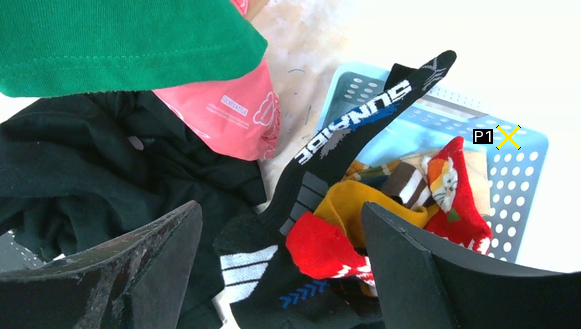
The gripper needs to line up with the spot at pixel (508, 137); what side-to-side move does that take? The left/right gap between the gripper fingers and the spot at pixel (508, 137) measures 22.3 centimeters right.
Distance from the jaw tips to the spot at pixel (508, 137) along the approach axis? To be level with the spot at pixel (508, 137), the gripper must still advance 13.1 centimeters.
